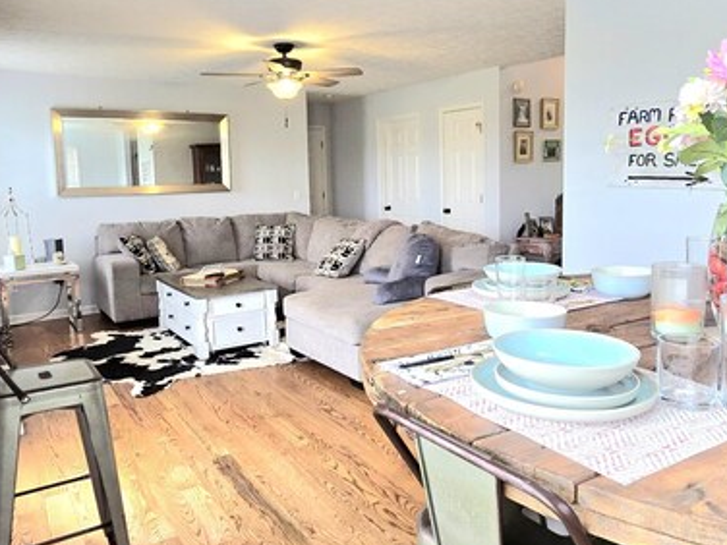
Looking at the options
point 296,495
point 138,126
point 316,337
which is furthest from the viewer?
point 138,126

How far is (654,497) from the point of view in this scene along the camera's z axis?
780 millimetres

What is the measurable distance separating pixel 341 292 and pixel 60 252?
265 cm

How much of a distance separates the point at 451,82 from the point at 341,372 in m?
4.01

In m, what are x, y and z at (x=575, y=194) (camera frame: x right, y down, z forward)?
(1.13, -0.42, 3.31)

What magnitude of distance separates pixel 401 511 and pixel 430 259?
197 cm

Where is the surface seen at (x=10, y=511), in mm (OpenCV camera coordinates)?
(-930, 626, 1734)

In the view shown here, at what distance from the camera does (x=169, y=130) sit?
629 centimetres

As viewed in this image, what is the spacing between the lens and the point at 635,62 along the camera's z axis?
2921mm

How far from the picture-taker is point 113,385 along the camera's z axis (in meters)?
3.82

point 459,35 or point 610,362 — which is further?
point 459,35

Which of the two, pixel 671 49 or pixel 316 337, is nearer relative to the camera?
pixel 671 49

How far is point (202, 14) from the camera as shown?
368 cm

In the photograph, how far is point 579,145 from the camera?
10.7 feet

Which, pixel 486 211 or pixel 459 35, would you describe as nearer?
pixel 459 35

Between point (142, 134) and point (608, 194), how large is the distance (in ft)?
15.3

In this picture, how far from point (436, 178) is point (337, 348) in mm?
3788

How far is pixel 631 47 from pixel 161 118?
4664 mm

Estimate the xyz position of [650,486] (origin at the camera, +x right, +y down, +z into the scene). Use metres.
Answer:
(0.36, 0.27, 0.80)

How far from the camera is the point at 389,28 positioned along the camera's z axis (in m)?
4.15

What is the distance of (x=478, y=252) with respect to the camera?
4.10 meters

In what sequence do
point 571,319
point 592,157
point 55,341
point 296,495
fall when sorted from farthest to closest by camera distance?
1. point 55,341
2. point 592,157
3. point 296,495
4. point 571,319

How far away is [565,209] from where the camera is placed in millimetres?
3396
